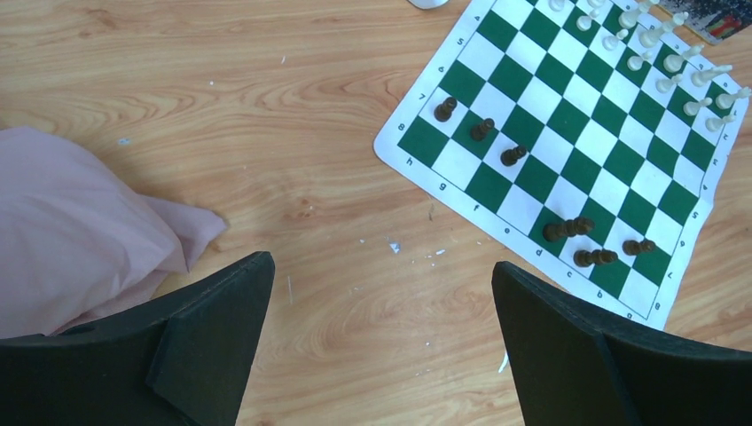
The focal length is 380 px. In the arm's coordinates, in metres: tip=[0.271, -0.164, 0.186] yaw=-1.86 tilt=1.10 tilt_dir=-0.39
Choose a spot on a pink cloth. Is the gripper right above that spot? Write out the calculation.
Pink cloth: pixel (95, 239)
Going straight down, the gripper lands at: (339, 284)
Offset right in the image ≈ -0.138 m
Offset up in the image ≈ 0.014 m
Image right, in the arm's axes = (cos(yaw), sin(yaw)) = (cos(-1.86), sin(-1.86)) = (-0.285, -0.958)
Image up, in the arm's axes = (-sin(yaw), cos(yaw)) = (0.958, -0.285)
Move = offset right × image right + offset up × image up = -0.138 × (-0.285, -0.958) + 0.014 × (0.958, -0.285) = (0.053, 0.128) m
New position = tip + move = (0.271, -0.164) + (0.053, 0.128) = (0.324, -0.036) m
Distance to move = √(0.053² + 0.128²) = 0.139 m
Lined up (within 0.02 m)? 0.139 ≥ 0.02, so no
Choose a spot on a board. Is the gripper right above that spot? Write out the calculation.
Board: pixel (622, 164)
Going straight down, the gripper lands at: (339, 284)
Offset right in the image ≈ 0.288 m
Offset up in the image ≈ 0.132 m
Image right, in the arm's axes = (cos(yaw), sin(yaw)) = (cos(-1.86), sin(-1.86)) = (-0.285, -0.958)
Image up, in the arm's axes = (-sin(yaw), cos(yaw)) = (0.958, -0.285)
Move = offset right × image right + offset up × image up = 0.288 × (-0.285, -0.958) + 0.132 × (0.958, -0.285) = (0.044, -0.314) m
New position = tip + move = (0.271, -0.164) + (0.044, -0.314) = (0.315, -0.478) m
Distance to move = √(0.044² + (-0.314)²) = 0.317 m
Lined up (within 0.02 m)? 0.317 ≥ 0.02, so no
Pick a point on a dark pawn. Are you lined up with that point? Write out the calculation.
Dark pawn: pixel (578, 226)
Going straight down, the gripper lands at: (339, 284)
Offset right in the image ≈ 0.193 m
Offset up in the image ≈ 0.051 m
Image right, in the arm's axes = (cos(yaw), sin(yaw)) = (cos(-1.86), sin(-1.86)) = (-0.285, -0.958)
Image up, in the arm's axes = (-sin(yaw), cos(yaw)) = (0.958, -0.285)
Move = offset right × image right + offset up × image up = 0.193 × (-0.285, -0.958) + 0.051 × (0.958, -0.285) = (-0.006, -0.199) m
New position = tip + move = (0.271, -0.164) + (-0.006, -0.199) = (0.265, -0.363) m
Distance to move = √((-0.006)² + (-0.199)²) = 0.199 m
Lined up (within 0.02 m)? 0.199 ≥ 0.02, so no
